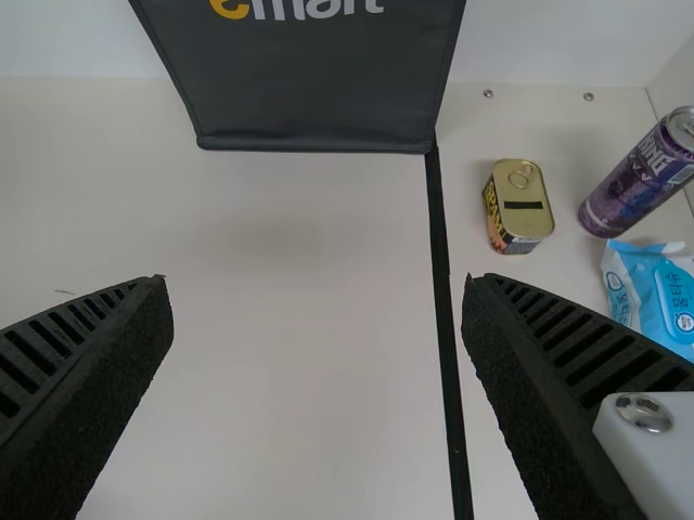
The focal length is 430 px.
Q1. If I drew a straight line from the square can @ (519, 207) to the purple can @ (640, 179), how long would it be? Report lengths in inches. Reply in plain English.
A1. 4.4 inches or so.

Q2. Estimate the distance that separates the surface at (158, 395) and the blue packet @ (656, 294). Report lengths in inches. Reply in plain English.
A2. Around 19.4 inches, point to point.

Q3. Where along the depth axis is the purple can @ (640, 179), counting from the camera? Report lengths in inches. Reply in plain English.
A3. Depth: 15.9 inches.

Q4. I want to know how far the square can @ (519, 207) is from the camera. Report lengths in inches. Reply in plain English.
A4. 17.9 inches or so.

Q5. For this image, is the surface at (171, 269) less than 36 inches away from the camera?
A5. Yes.

Q6. What's the z-distance of the blue packet @ (656, 294) from the camera? Report lengths in inches. Reply in plain English.
A6. It's roughly 16.0 inches from the lens.

Q7. How far away from the viewer does the surface at (191, 325) sit? Report lengths in inches. Reply in plain English.
A7. Around 17.5 inches.

Q8. Say how far the surface at (673, 408) is from the surface at (349, 132). Report lengths in inches. Reply in plain English.
A8. About 19.3 inches apart.

